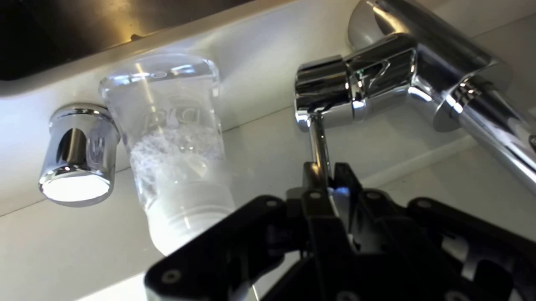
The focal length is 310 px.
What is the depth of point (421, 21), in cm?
21.3
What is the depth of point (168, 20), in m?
0.284
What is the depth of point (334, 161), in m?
0.251
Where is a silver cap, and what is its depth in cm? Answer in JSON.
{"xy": [78, 164], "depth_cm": 19.3}
